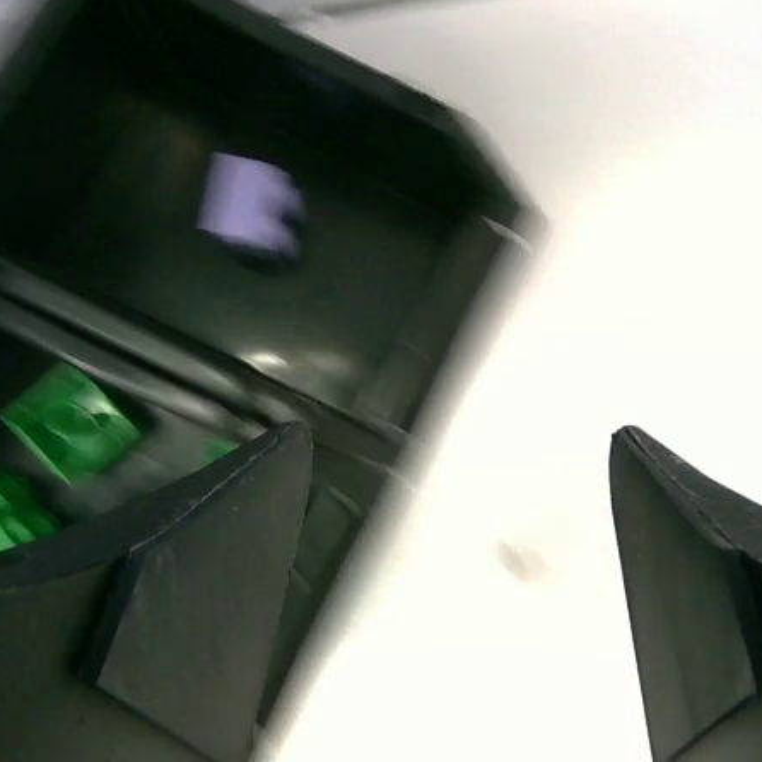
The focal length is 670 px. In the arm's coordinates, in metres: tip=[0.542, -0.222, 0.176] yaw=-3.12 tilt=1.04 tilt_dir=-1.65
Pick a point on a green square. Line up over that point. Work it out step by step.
Green square: at (64, 419)
Spot straight below the gripper: (418, 448)
Offset right in the picture: about -0.132 m
Offset up in the picture: about 0.010 m
Picture right, in the arm's axes = (cos(yaw), sin(yaw)) = (cos(-3.12), sin(-3.12)) = (-1.000, -0.022)
Picture up, in the arm's axes = (-sin(yaw), cos(yaw)) = (0.022, -1.000)
Move = offset right * picture right + offset up * picture up = -0.132 * (-1.000, -0.022) + 0.010 * (0.022, -1.000) = (0.132, -0.007) m
Goal = tip + move = (0.542, -0.222) + (0.132, -0.007) = (0.674, -0.229) m
Length of the move = sqrt(0.132^2 + (-0.007)^2) = 0.132 m
Lined up before moving (within 0.02 m)? 0.132 >= 0.02, so no
